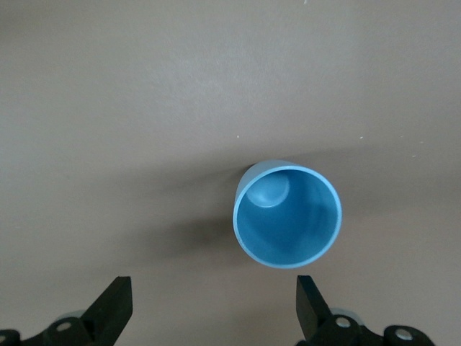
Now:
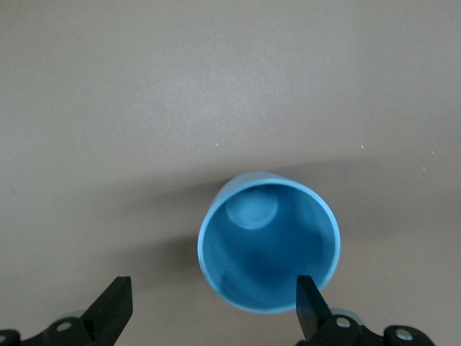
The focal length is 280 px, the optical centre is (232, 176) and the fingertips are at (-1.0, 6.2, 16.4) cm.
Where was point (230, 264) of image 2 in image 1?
[252, 234]
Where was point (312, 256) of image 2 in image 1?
[317, 228]
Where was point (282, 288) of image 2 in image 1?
[294, 250]
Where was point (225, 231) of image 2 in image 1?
[246, 210]
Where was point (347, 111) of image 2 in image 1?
[349, 107]
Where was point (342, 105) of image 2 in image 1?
[344, 102]
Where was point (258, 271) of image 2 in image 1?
[275, 240]
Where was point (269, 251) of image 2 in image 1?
[282, 224]
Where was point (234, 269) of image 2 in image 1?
[255, 238]
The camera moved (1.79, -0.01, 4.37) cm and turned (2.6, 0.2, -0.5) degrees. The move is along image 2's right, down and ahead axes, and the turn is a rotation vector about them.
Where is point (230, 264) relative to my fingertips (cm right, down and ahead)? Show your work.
In image 1: (252, 234)
Lens distortion: small
Corrected for the turn = (252, 234) rotated by (-2.6, -0.2, 0.5) degrees = (251, 248)
Parallax in x = 251 - 230 = 21 px
Pixels from centre = 251 - 232 = 19 px
Depth = (focal length * move right - pixels from centre * move ahead) / parallax = (280 * 1.79 - 19 * 4.37) / 21 = (501.2 - 83.03) / 21 = 418.17 / 21 = 19.9 cm
Right of the camera = (x - centre x) * depth / focal length = (230 - 232) * 19.9 / 280 = -0.1 cm
Down from the camera = (y - centre y) * depth / focal length = (264 - 176) * 19.9 / 280 = 6.3 cm
Offset = (right, down, depth) - fingertips = (-0.1, 6.3, 19.9) - (-1.0, 6.2, 16.4) = (0.9, 0.1, 3.5) cm
Is that point where the fingertips would close? no
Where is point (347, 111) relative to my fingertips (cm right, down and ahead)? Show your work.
In image 1: (349, 107)
Lens distortion: small
Corrected for the turn = (349, 107) rotated by (-2.6, -0.2, 0.5) degrees = (347, 121)
Parallax in y = 121 - 111 = 10 px
Pixels from centre = 121 - 176 = -55 px
Depth = (focal length * move down - pixels from centre * move ahead) / parallax = (280 * (-0.01) - (-55) * 4.37) / 10 = (-2.8 - (-240.35)) / 10 = 237.55 / 10 = 23.8 cm
Right of the camera = (x - centre x) * depth / focal length = (347 - 232) * 23.8 / 280 = 9.8 cm
Down from the camera = (y - centre y) * depth / focal length = (111 - 176) * 23.8 / 280 = -5.5 cm
Offset = (right, down, depth) - fingertips = (9.8, -5.5, 23.8) - (-1.0, 6.2, 16.4) = (10.8, -11.7, 7.4) cm
Is that point where the fingertips would close? no
